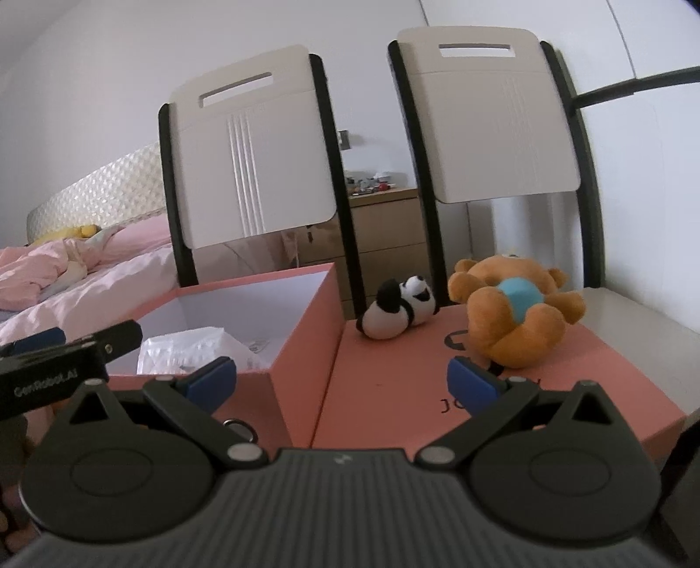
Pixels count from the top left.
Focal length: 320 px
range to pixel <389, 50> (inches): 17.8
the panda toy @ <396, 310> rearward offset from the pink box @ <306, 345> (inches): 3.7
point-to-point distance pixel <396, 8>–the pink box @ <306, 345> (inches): 62.3
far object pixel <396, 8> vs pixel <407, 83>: pixel <396, 8>
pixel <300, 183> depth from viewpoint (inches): 20.4
